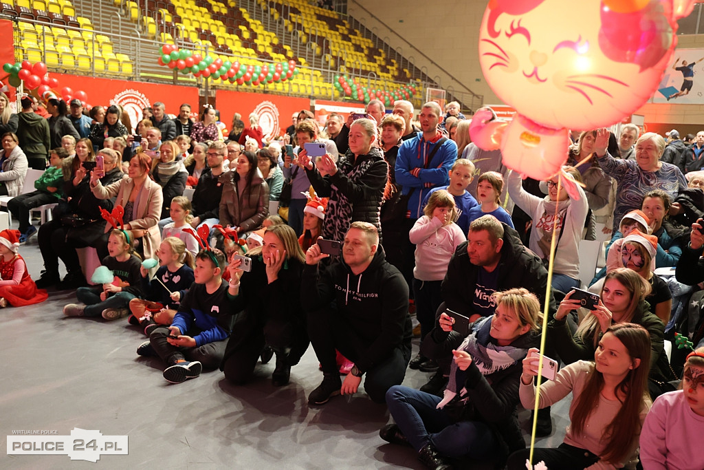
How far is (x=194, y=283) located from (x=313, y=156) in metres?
1.12

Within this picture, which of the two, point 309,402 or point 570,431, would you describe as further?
point 309,402

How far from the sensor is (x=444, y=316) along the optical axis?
8.63 ft

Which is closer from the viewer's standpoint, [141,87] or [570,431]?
[570,431]

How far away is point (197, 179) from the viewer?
6.32 m

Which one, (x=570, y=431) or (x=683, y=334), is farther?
(x=683, y=334)

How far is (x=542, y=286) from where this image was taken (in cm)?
295

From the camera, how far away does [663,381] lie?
2627 millimetres

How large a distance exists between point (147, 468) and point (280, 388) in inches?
37.6

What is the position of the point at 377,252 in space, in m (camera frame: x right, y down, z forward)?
(0.14, 0.10, 3.21)

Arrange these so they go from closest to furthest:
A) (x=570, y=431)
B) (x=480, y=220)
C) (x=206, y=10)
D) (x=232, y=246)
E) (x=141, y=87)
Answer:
(x=570, y=431) < (x=480, y=220) < (x=232, y=246) < (x=141, y=87) < (x=206, y=10)

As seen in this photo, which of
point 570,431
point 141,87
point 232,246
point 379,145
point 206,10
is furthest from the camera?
point 206,10

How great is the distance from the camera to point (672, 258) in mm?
3719

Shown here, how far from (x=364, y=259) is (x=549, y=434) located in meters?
1.26

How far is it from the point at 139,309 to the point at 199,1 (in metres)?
12.3

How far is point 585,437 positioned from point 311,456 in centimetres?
115

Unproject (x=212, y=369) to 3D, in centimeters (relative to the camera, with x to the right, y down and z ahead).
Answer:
(-83, 80, 348)

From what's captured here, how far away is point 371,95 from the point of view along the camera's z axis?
568 inches

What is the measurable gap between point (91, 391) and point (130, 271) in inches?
58.1

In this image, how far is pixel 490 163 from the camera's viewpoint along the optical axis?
464cm

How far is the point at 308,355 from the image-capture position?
3.78m

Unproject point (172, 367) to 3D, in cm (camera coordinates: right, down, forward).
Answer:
(-101, 74, 326)

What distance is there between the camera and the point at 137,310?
13.2 ft
